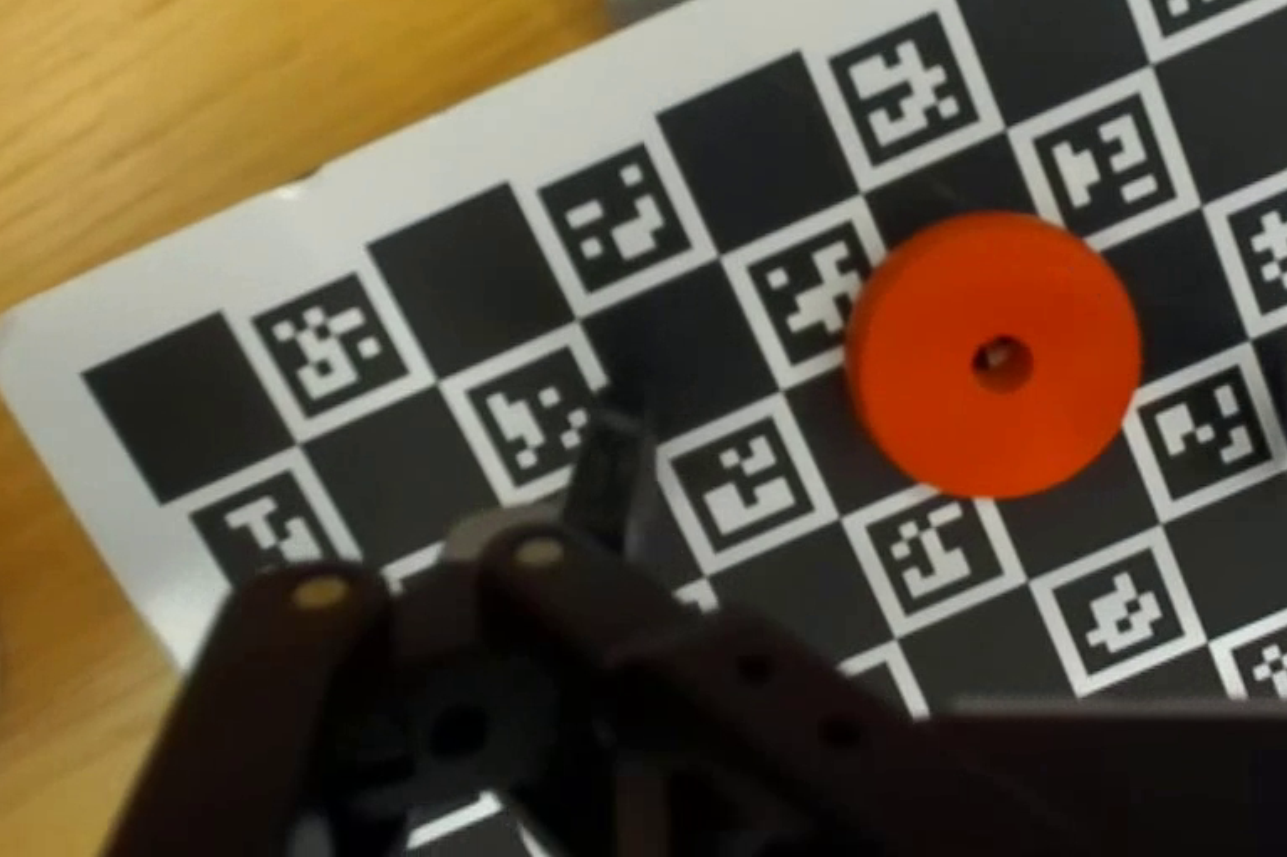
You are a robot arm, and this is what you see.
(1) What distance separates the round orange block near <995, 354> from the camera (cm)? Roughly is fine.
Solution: Approx. 16 centimetres.
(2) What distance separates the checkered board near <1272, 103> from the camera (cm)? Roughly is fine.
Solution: Approx. 16 centimetres.
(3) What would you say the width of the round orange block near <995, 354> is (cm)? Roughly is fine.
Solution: Approx. 4 centimetres.
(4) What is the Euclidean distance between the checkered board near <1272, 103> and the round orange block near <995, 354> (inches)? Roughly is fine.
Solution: Approx. 2 inches.
